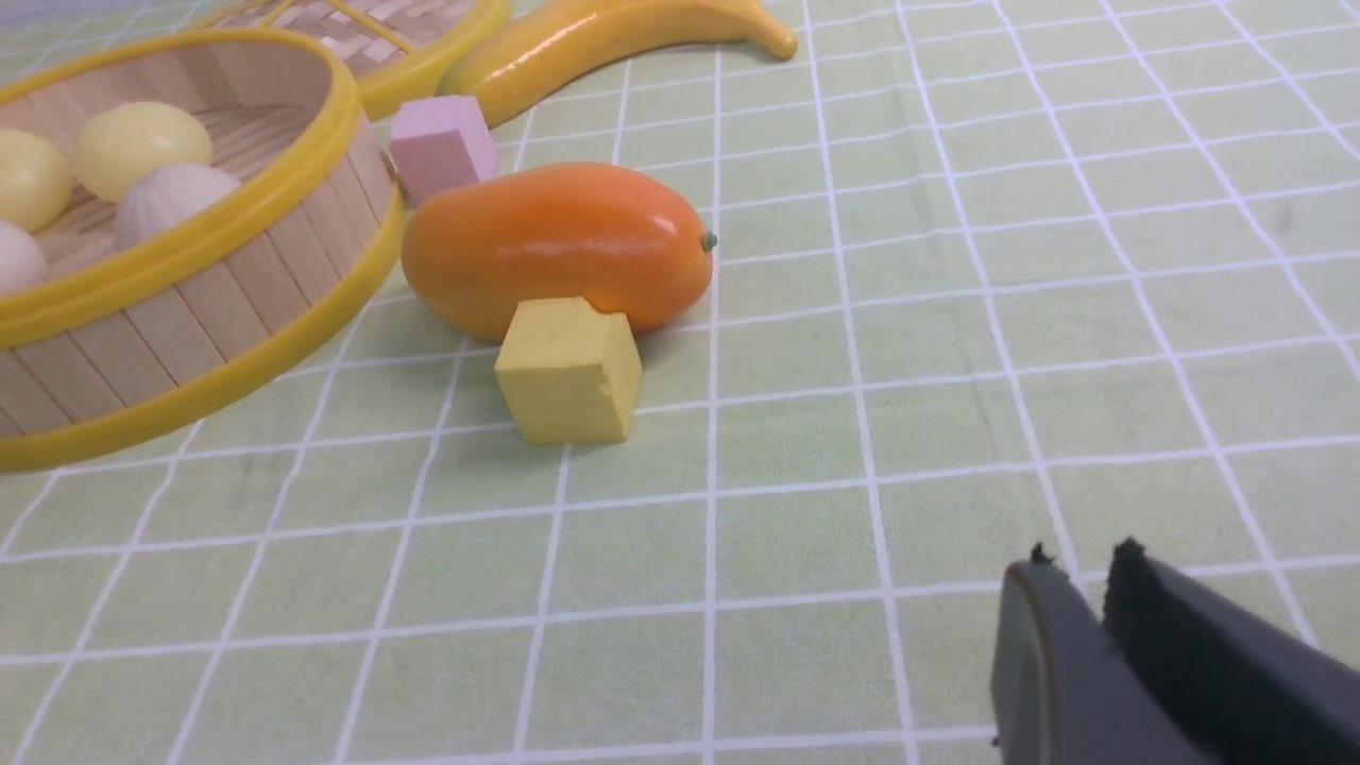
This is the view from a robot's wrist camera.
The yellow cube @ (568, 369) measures 5.3 cm across.
